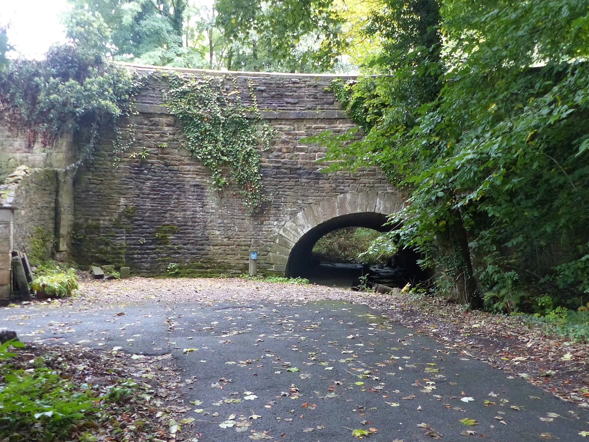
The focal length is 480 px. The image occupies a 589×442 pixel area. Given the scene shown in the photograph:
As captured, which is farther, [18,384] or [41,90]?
[41,90]

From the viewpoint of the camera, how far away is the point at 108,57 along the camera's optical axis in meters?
11.0

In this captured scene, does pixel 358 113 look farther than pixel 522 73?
Yes

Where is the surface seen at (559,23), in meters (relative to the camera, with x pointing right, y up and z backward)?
(2.92, 2.18, -5.07)

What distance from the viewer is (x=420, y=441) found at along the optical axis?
2932 mm

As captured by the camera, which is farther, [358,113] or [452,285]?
[358,113]

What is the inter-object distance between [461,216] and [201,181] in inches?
248

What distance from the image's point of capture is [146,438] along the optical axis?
2907 millimetres

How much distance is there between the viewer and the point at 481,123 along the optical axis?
5.80 metres

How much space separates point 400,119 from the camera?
7.95 metres

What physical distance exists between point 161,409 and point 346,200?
8.44 metres

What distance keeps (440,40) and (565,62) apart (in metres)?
2.00

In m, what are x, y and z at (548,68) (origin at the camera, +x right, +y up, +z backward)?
(3.19, 1.90, -5.79)

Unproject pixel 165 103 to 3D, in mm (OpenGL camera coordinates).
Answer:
(-3047, 2774, -11350)

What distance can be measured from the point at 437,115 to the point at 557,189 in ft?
6.90

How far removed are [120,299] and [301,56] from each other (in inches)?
193

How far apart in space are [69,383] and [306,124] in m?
8.94

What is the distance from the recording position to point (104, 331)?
5527mm

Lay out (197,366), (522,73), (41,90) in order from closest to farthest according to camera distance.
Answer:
1. (197,366)
2. (522,73)
3. (41,90)

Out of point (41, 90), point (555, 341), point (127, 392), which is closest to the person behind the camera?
point (127, 392)

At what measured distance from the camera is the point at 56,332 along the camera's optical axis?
5415 mm

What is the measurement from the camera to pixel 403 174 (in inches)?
402

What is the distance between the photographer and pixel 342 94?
11.1m
